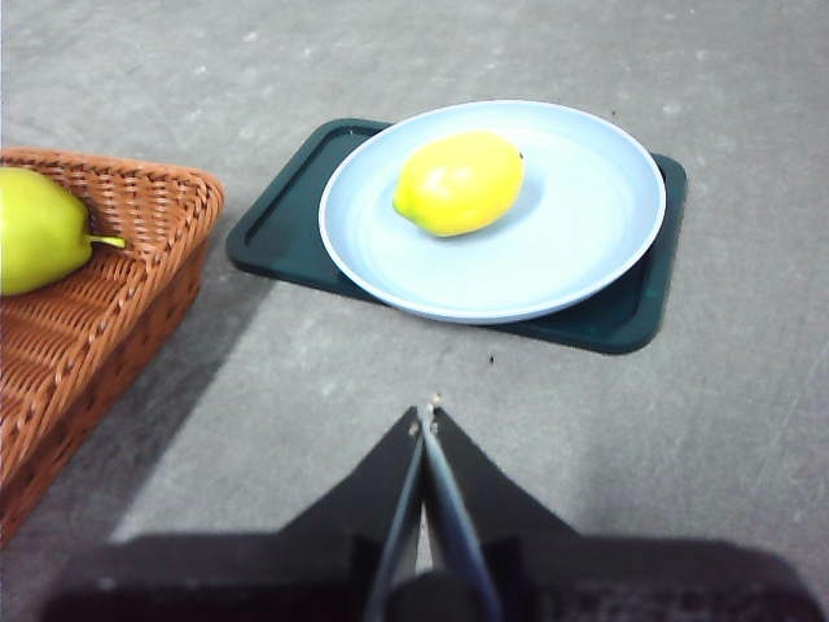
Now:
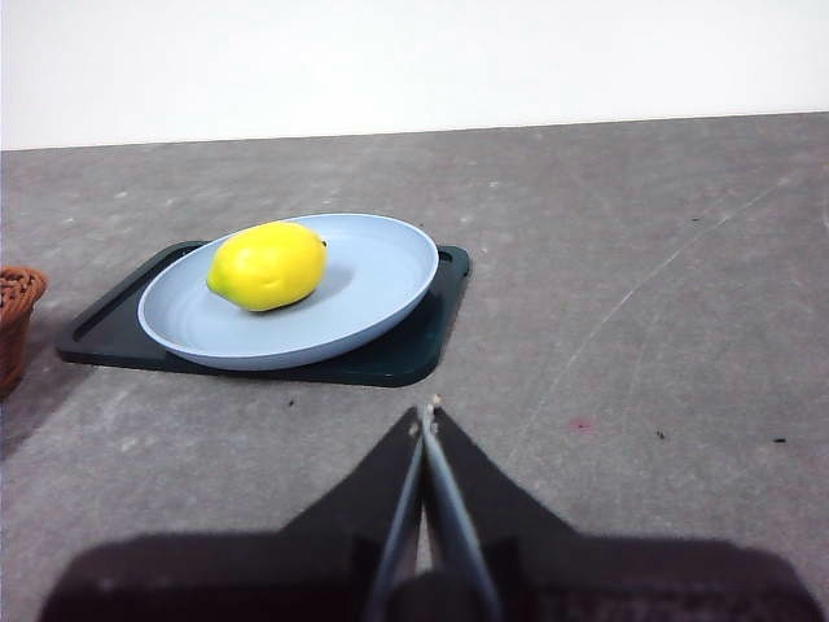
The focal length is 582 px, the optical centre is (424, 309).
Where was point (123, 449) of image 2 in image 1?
[324, 393]
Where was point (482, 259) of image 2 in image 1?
[698, 176]
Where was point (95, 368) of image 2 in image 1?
[273, 283]
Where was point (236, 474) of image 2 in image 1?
hidden
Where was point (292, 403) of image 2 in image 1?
[493, 360]
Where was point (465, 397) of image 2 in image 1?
[698, 381]
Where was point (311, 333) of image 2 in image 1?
[507, 272]
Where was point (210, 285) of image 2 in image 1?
[396, 206]
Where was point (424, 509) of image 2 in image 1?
on the gripper
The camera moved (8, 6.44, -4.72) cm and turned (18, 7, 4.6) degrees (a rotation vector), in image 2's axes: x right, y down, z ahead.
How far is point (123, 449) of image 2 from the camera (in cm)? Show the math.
Same point in image 1: (324, 393)
Lens distortion: small
Corrected for the turn = (324, 393) rotated by (-18, -7, -4.6) degrees = (249, 614)
Shift in y = 614 - 449 = 165 px
Pixels from centre = 614 - 309 = 305 px
Depth = (focal length * move down - pixels from centre * move ahead) / shift = (582 * 6.44 - 305 * (-4.72)) / 165 = (3748.08 - (-1439.6)) / 165 = 5187.68 / 165 = 31.4 cm
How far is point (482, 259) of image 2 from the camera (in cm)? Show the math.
Same point in image 1: (698, 176)
Lens distortion: small
Corrected for the turn = (698, 176) rotated by (-18, -7, -4.6) degrees = (606, 346)
Shift in x = 606 - 482 = 124 px
Pixels from centre = 606 - 424 = 182 px
Depth = (focal length * move right - pixels from centre * move ahead) / shift = (582 * 8 - 182 * (-4.72)) / 124 = (4656 - (-859.04)) / 124 = 5515.04 / 124 = 44.5 cm
